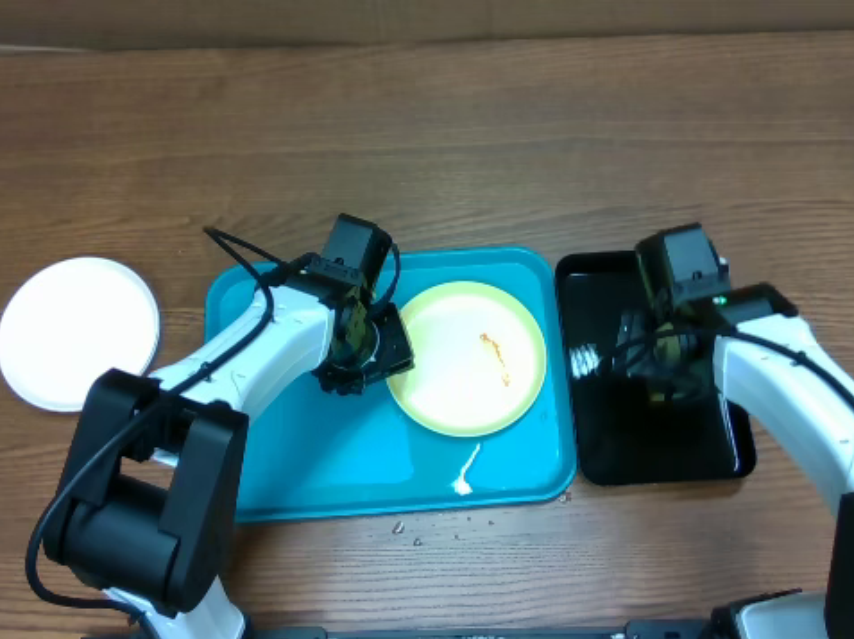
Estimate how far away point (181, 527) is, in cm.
46.4
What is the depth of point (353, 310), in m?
0.680
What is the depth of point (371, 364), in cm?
81.9
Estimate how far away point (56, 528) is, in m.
0.475
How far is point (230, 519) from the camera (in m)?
0.510
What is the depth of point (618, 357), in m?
0.830
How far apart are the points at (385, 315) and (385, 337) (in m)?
0.023
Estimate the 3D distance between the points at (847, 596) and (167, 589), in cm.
38.6
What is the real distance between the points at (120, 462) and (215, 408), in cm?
9.2
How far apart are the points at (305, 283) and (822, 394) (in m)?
0.383
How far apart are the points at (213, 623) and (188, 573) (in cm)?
19.2
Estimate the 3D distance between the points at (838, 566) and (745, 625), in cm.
22.9
